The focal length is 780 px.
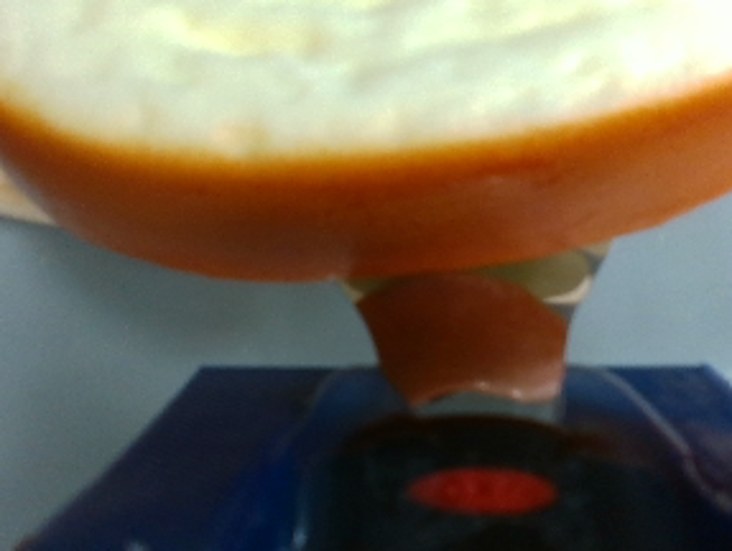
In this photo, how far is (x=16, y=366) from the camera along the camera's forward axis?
0.425ft

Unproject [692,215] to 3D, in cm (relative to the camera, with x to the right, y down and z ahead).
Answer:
(5.7, -1.0, 13.5)

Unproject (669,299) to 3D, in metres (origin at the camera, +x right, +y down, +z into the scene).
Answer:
(0.051, 0.004, 0.131)

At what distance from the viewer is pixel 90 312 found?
13.2 centimetres

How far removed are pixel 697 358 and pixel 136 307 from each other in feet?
0.308

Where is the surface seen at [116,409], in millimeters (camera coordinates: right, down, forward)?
(-40, 21, 127)

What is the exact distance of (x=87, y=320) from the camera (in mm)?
131

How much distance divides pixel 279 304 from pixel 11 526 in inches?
2.07

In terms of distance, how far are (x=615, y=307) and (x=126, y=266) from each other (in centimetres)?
8.3

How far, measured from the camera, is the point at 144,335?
13.0 cm

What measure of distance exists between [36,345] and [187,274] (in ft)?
0.087

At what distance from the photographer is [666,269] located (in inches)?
5.20

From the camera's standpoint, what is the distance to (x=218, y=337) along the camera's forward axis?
130 mm

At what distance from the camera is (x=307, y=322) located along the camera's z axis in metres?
0.130

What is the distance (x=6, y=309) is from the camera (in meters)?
0.132

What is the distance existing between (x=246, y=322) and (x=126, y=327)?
2.0 cm

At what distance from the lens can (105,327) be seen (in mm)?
131
